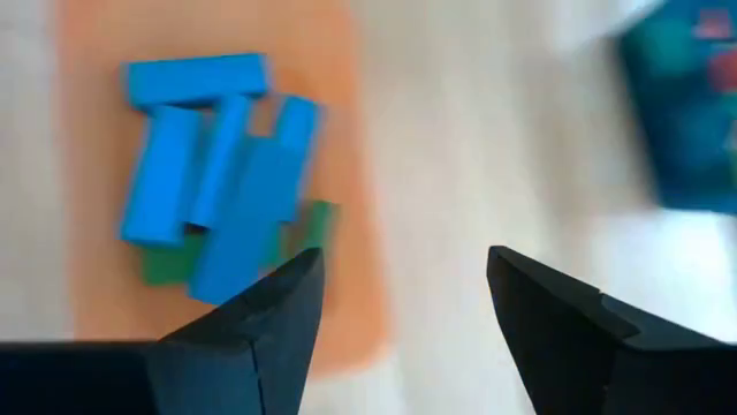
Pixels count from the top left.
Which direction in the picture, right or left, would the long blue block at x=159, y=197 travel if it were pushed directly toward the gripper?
right
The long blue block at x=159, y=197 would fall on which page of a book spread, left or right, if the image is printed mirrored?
right
